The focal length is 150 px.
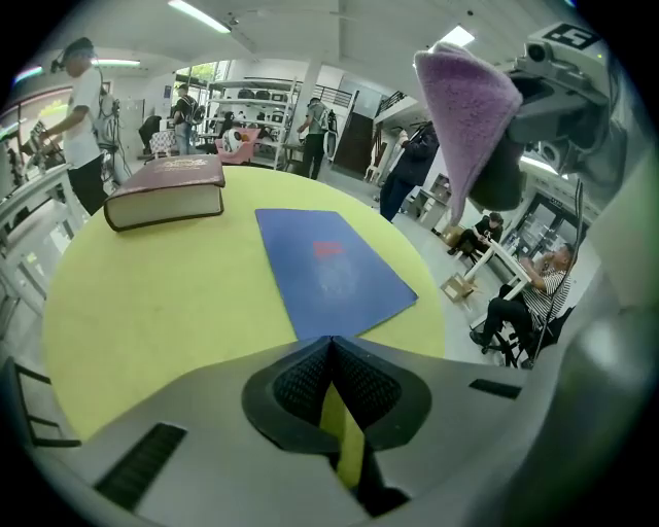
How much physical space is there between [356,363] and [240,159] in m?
3.54

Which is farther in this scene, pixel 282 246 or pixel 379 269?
pixel 379 269

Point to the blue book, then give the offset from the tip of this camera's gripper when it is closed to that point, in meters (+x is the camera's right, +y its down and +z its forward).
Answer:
(333, 271), offset (-0.003, -0.041, 0.063)

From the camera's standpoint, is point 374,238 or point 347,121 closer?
point 374,238

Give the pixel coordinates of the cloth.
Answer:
[469,102]

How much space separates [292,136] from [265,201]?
4.06 meters

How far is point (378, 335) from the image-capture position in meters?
0.13

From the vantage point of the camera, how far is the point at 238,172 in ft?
1.14

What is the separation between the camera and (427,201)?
11.453ft

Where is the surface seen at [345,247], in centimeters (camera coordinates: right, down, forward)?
(2.3, -1.8, 21.8)

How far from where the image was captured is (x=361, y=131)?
380.9 cm

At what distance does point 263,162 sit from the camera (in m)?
3.11

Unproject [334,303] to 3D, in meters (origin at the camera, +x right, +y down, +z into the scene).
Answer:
(0.005, 0.040, 0.141)

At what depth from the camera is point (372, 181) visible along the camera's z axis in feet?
15.35

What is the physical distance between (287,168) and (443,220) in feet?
13.48

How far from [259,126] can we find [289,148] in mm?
1219

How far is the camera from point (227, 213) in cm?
19.6

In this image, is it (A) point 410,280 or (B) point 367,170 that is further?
(B) point 367,170

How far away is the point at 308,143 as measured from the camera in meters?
2.69
